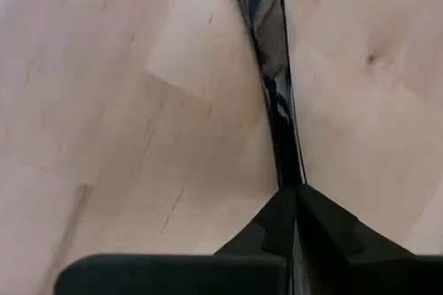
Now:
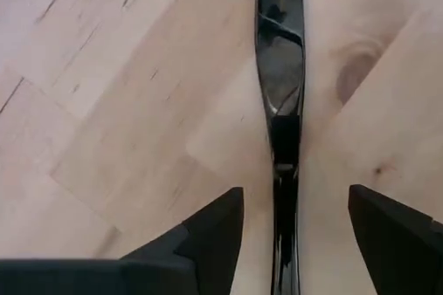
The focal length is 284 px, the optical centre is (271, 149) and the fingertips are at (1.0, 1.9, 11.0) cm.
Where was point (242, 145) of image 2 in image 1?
[217, 52]
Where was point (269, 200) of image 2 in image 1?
[261, 110]
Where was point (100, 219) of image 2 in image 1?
[61, 179]
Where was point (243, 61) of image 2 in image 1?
out of view
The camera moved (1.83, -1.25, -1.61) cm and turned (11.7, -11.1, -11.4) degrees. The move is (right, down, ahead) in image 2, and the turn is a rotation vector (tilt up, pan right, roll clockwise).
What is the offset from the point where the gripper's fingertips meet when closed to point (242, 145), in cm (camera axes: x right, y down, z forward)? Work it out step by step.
Match in image 1: (217, 52)
Lens distortion: small
With the camera's turn undone = (217, 52) rotated by (-11.7, 11.1, 11.4) degrees = (287, 111)
Disparity in x = 287 - 242 = 45 px
Pixels from centre = 287 - 271 = 16 px
Depth = (focal length · move right - pixels from centre · move ahead) / disparity = (284 · 1.83 - 16 · (-1.61)) / 45 = (519.72 - (-25.76)) / 45 = 545.48 / 45 = 12.1 cm
Right of the camera = (x - centre x) · depth / focal length = (242 - 271) · 12.1 / 284 = -1.2 cm
Down from the camera = (y - centre y) · depth / focal length = (145 - 149) · 12.1 / 284 = -0.2 cm
Offset = (right, down, depth) - fingertips = (-1.2, -0.2, 12.1) - (1.0, 1.9, 11.0) = (-2.2, -2.1, 1.1) cm
Is that point where the fingertips would close? no
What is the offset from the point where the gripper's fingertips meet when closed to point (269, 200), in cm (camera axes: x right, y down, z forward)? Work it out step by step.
Match in image 1: (261, 110)
Lens distortion: small
With the camera's turn undone = (261, 110) rotated by (-11.7, 11.1, 11.4) degrees = (318, 172)
Disparity in x = 318 - 269 = 49 px
Pixels from centre = 318 - 271 = 47 px
Depth = (focal length · move right - pixels from centre · move ahead) / disparity = (284 · 1.83 - 47 · (-1.61)) / 49 = (519.72 - (-75.67)) / 49 = 595.39 / 49 = 12.2 cm
Right of the camera = (x - centre x) · depth / focal length = (269 - 271) · 12.2 / 284 = -0.1 cm
Down from the camera = (y - centre y) · depth / focal length = (200 - 149) · 12.2 / 284 = 2.2 cm
Offset = (right, down, depth) - fingertips = (-0.1, 2.2, 12.2) - (1.0, 1.9, 11.0) = (-1.1, 0.3, 1.2) cm
Is that point where the fingertips would close? maybe
